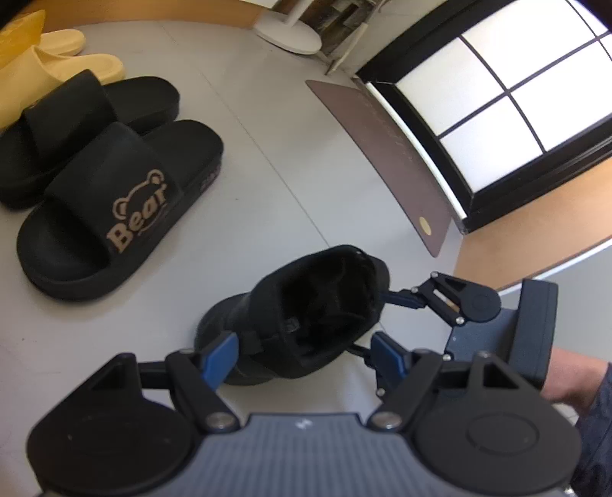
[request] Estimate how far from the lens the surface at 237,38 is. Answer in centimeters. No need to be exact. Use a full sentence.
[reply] The camera is separated from the surface at 237,38 by 53 centimeters.
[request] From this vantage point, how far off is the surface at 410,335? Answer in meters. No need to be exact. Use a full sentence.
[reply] The surface at 410,335 has a depth from the camera of 0.48 meters.
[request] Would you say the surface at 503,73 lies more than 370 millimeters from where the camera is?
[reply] Yes
